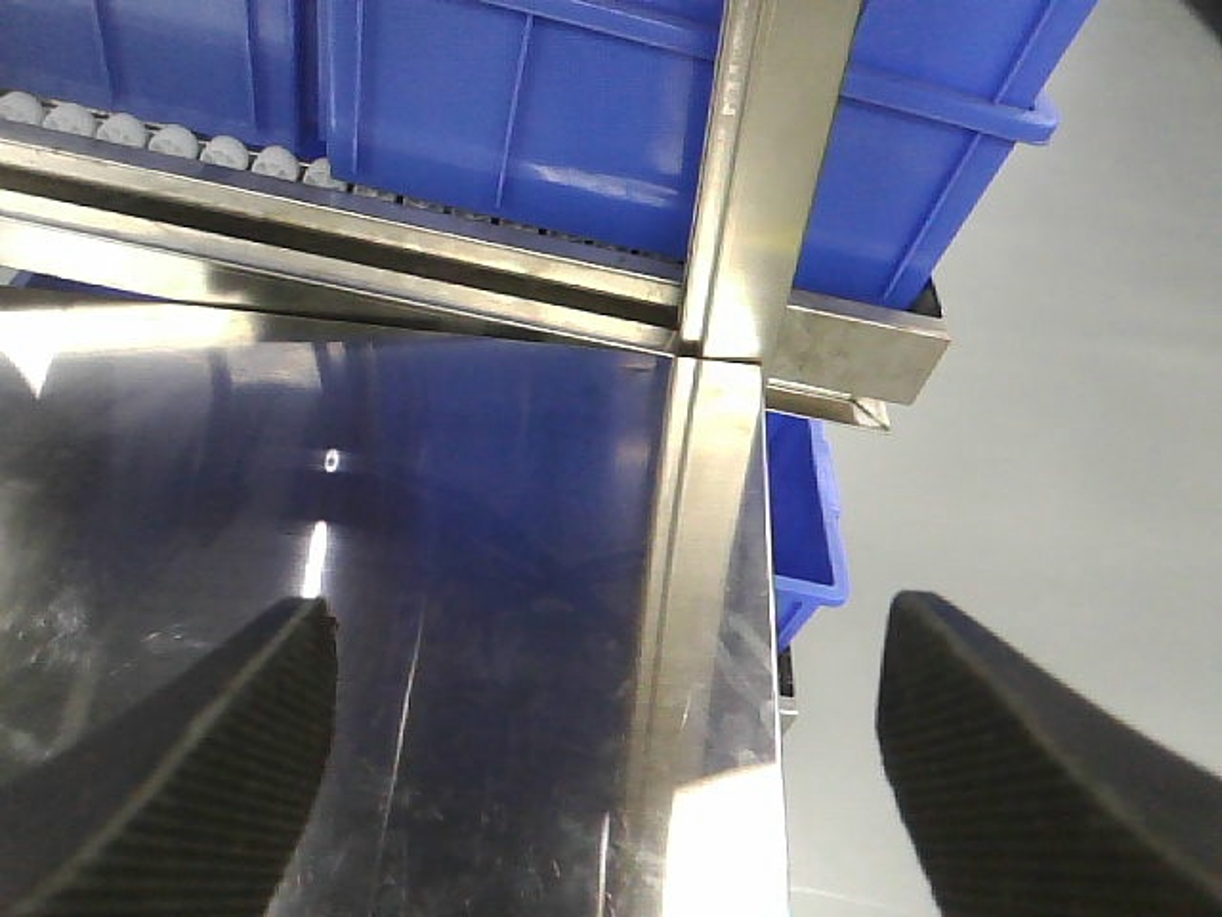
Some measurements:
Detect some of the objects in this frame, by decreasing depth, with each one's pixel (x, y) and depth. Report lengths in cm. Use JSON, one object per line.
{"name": "blue plastic bin", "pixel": [810, 572], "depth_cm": 99.7}
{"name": "blue plastic bin", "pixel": [245, 69], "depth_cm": 66.5}
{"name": "blue plastic bin", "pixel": [579, 117], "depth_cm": 62.8}
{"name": "metal roller rack", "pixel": [699, 816], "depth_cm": 40.4}

